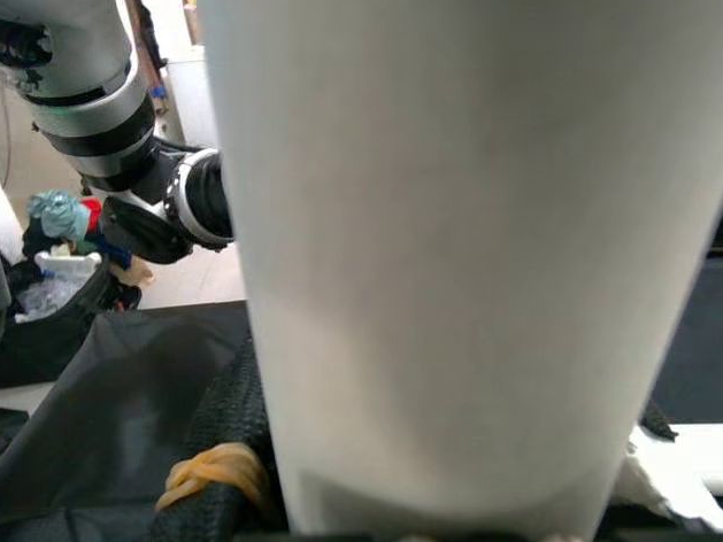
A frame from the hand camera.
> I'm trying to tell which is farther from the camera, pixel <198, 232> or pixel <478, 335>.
pixel <198, 232>
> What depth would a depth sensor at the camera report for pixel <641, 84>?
approximately 3.8 cm
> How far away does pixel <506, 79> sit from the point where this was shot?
approximately 3.7 cm
